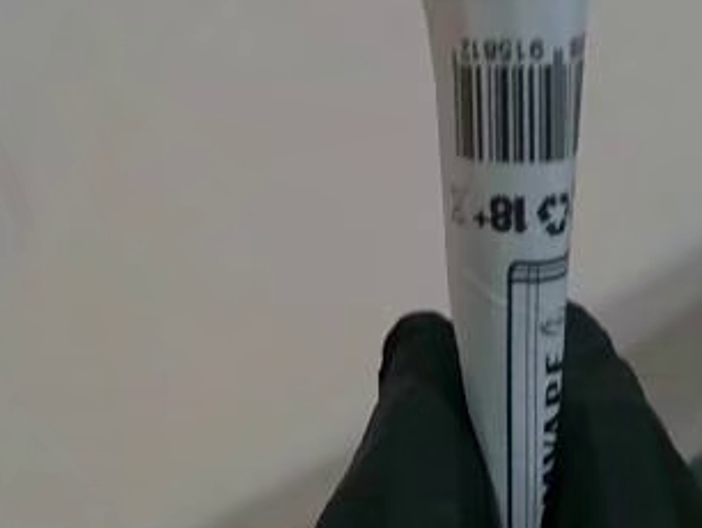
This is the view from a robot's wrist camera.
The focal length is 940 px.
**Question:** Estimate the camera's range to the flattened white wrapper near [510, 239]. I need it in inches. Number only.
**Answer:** 3.1

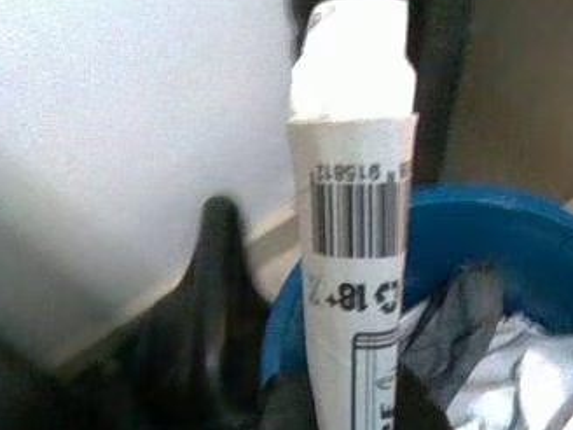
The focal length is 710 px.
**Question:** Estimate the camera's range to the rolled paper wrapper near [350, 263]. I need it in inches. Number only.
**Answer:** 2.7

